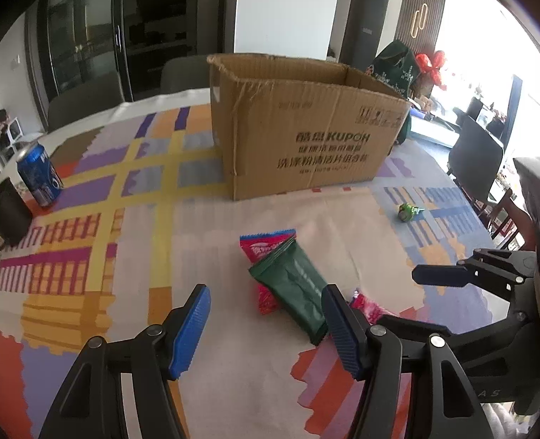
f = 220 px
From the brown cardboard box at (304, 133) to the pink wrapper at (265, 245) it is 11.9cm.
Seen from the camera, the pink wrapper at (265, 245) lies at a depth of 19.7cm.
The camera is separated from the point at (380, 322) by 12.0cm.
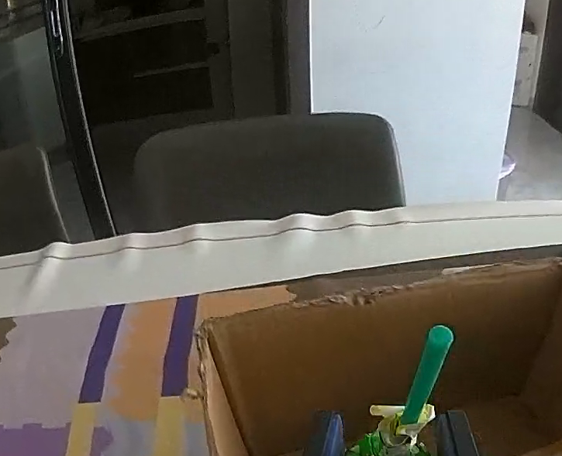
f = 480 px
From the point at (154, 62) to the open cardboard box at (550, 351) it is 323.0cm.
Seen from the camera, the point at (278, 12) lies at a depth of 122.8cm.
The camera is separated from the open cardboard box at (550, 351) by 28.6cm.
